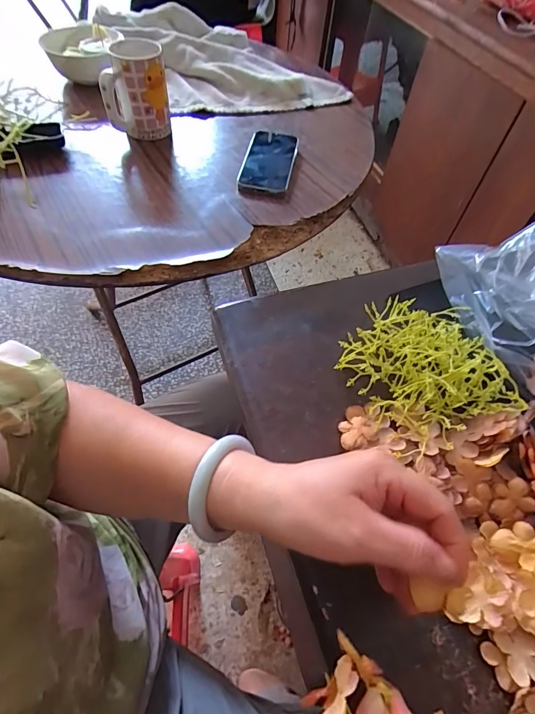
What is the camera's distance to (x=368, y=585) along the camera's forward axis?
27.1 centimetres

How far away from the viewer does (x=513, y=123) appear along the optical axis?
950 mm

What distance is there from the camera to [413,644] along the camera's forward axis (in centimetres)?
25.5

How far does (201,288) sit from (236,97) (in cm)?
78.3

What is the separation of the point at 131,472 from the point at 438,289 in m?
0.384

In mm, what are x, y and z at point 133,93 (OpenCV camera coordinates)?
(-211, -416, 604)

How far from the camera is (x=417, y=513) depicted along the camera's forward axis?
221 millimetres

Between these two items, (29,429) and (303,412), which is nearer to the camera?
(29,429)

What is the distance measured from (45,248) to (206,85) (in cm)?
54.5

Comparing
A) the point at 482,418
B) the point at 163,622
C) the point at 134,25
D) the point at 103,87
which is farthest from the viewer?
the point at 134,25

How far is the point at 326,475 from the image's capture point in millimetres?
227

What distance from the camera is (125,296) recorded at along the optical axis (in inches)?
57.31

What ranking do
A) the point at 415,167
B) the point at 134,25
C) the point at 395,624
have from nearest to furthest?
1. the point at 395,624
2. the point at 134,25
3. the point at 415,167

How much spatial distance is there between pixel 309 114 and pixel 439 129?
24.49 inches

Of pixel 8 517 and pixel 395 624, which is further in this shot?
pixel 395 624

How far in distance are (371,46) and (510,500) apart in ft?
7.745

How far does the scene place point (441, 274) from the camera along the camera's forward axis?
45.1cm

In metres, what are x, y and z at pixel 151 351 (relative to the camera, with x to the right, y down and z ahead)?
(-0.404, -0.020, 1.328)

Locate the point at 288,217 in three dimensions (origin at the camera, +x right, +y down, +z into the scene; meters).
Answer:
(0.032, -0.211, 0.577)

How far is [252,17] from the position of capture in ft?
6.708

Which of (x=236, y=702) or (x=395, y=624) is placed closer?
(x=395, y=624)

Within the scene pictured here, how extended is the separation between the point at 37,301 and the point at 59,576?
146.4 cm

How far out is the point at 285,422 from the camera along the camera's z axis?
343 mm
